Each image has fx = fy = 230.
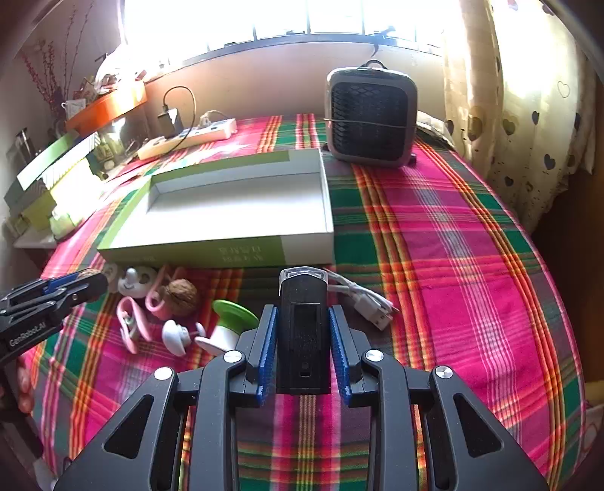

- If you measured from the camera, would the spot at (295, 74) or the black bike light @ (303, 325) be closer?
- the black bike light @ (303, 325)
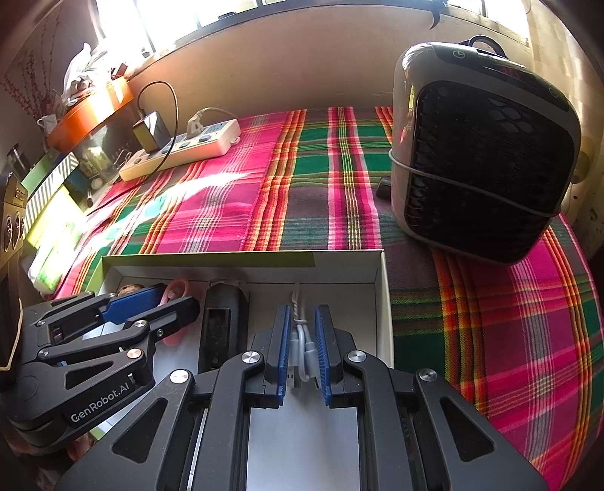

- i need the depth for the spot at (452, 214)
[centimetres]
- 11.2 centimetres
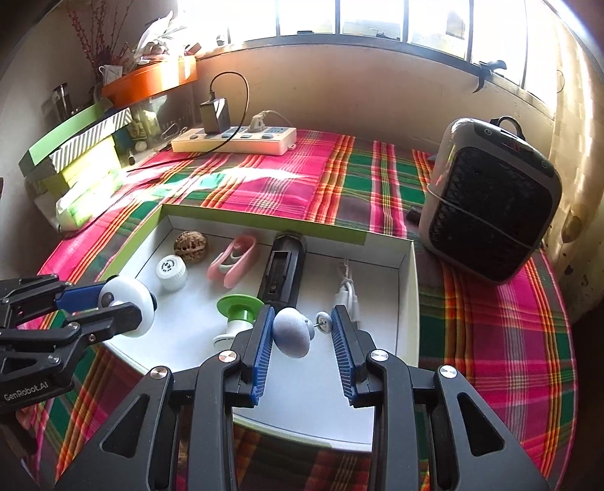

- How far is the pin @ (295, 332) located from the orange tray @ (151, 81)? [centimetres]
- 57.4 centimetres
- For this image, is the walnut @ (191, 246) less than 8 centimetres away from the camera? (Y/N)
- N
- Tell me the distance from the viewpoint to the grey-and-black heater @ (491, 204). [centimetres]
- 12.9 centimetres
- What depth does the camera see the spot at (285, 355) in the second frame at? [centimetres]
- 8.4 centimetres
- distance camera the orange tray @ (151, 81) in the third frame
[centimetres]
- 32.6 centimetres
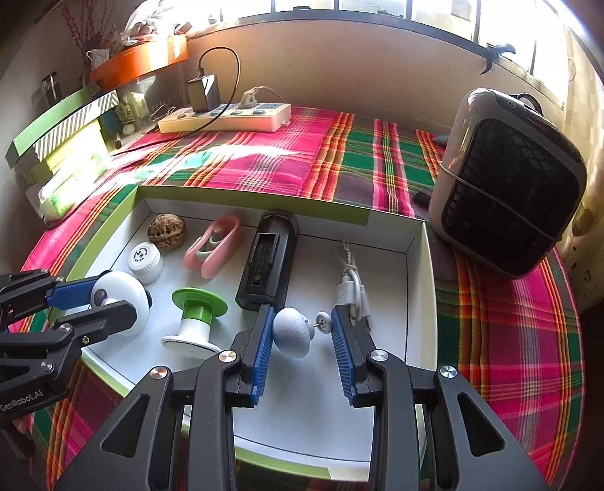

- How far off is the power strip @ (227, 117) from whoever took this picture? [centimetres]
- 30.1 centimetres
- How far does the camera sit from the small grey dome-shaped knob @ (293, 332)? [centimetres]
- 10.2 centimetres
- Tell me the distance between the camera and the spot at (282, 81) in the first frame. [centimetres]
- 48.8 centimetres
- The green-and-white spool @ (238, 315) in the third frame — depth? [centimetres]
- 13.8 centimetres
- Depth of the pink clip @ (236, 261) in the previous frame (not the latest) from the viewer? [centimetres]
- 18.3 centimetres
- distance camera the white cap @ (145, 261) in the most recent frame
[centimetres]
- 13.8 centimetres
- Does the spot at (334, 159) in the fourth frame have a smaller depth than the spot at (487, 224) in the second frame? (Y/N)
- N
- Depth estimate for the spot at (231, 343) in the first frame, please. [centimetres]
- 13.0 centimetres
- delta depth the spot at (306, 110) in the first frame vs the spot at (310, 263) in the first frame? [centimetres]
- 35.5 centimetres
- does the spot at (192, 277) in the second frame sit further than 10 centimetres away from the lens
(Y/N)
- Y
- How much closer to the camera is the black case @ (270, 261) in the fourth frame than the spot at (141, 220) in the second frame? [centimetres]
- 11.0 centimetres
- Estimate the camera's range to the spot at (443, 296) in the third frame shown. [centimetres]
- 17.0 centimetres
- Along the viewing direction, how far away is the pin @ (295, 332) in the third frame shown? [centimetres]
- 10.1 centimetres
